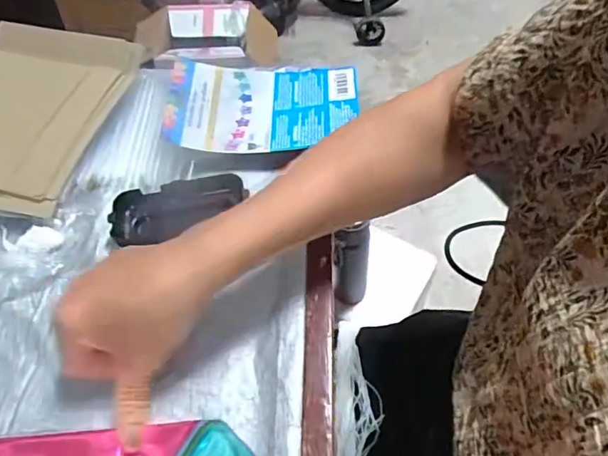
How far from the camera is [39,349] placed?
0.387 meters

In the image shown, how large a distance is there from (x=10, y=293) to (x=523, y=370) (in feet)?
1.233

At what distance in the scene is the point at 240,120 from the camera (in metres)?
0.493

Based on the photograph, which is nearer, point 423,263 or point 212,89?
point 212,89

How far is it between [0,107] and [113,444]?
1.148 feet

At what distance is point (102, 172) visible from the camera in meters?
0.466

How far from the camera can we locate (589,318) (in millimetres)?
232

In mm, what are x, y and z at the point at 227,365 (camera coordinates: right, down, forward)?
(-55, 100, 371)

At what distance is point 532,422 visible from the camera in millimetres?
262

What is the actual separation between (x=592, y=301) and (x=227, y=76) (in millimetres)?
406

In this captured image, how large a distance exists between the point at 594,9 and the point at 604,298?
149 mm

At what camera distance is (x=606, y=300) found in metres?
0.229

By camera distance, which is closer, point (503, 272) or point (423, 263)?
point (503, 272)

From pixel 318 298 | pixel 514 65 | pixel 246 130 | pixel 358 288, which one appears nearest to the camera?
pixel 514 65

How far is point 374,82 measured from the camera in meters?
1.716

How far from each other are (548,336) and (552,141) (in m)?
0.112

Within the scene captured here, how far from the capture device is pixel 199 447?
334mm

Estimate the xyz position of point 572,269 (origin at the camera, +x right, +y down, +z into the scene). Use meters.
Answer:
(0.136, 0.021, 0.253)

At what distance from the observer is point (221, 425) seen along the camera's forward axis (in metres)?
0.343

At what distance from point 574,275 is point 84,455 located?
0.320m

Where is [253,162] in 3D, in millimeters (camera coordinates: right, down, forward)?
(-47, -61, 476)

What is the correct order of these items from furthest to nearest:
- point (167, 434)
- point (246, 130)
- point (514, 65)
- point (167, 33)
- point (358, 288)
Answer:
1. point (167, 33)
2. point (358, 288)
3. point (246, 130)
4. point (167, 434)
5. point (514, 65)

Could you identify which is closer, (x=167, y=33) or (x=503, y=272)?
(x=503, y=272)
